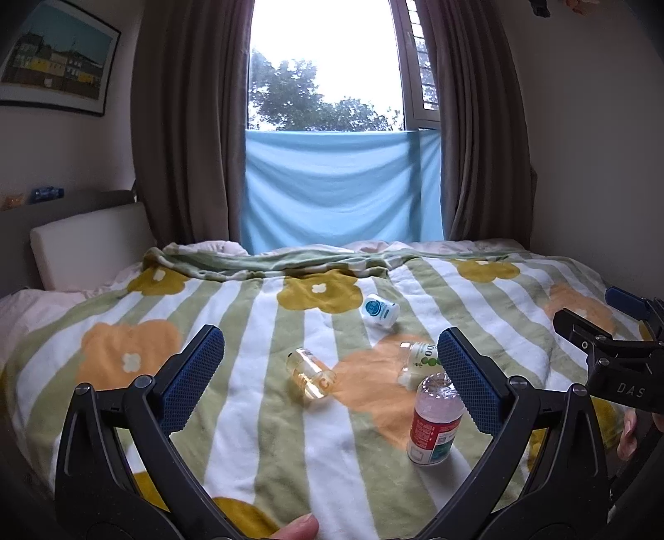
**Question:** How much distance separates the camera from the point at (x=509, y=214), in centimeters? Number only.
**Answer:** 118.3

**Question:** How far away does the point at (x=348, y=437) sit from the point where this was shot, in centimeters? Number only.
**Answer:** 29.2

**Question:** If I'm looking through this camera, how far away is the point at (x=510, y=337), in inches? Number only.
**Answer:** 18.2

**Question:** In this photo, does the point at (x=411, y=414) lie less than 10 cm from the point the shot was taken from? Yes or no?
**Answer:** No

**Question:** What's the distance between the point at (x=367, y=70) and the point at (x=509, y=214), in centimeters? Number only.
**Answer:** 113.4

